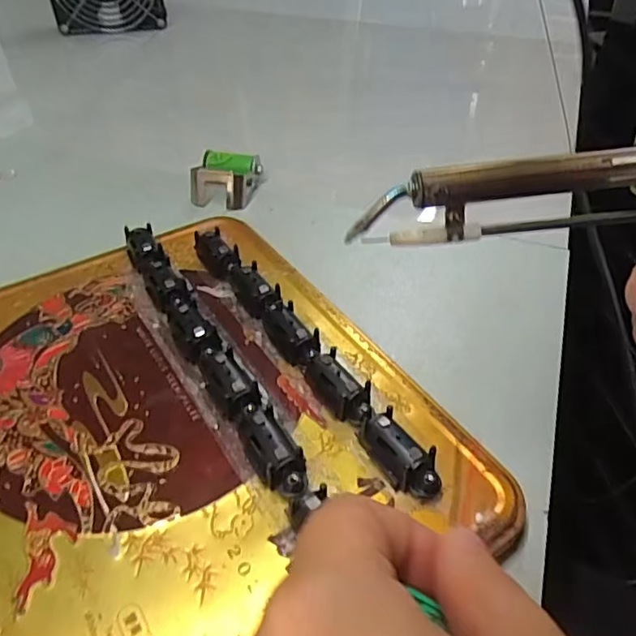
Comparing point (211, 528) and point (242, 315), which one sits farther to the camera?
point (242, 315)

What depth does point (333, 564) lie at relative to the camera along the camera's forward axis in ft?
0.323

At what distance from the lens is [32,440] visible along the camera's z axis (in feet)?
0.721

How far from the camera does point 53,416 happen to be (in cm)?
22.8

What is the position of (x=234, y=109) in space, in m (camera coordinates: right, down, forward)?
(-0.116, -0.289, 0.781)

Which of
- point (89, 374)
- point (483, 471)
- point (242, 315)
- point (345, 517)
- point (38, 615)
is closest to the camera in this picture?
point (345, 517)

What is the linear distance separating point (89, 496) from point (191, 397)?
0.176 ft

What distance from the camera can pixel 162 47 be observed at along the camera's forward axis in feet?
2.261

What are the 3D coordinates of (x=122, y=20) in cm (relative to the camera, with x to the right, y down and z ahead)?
(-22.5, -34.2, 64.8)

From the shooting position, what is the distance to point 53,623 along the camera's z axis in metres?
0.172

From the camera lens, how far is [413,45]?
0.684m

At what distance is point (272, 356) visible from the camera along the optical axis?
253 millimetres

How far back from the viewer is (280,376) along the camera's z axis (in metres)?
0.244

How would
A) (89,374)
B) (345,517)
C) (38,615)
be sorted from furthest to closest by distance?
(89,374)
(38,615)
(345,517)

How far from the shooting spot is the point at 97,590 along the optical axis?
0.179 metres

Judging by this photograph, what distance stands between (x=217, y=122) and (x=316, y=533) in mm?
759

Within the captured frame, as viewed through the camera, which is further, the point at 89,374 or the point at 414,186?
the point at 89,374

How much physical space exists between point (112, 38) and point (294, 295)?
54.3 cm

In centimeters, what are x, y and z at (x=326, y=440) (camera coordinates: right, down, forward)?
(0.3, 4.8, 22.0)

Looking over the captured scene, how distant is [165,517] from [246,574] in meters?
0.036

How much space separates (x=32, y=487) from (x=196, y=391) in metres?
0.069

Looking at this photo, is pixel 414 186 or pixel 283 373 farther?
pixel 283 373

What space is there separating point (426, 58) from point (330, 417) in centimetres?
60.8
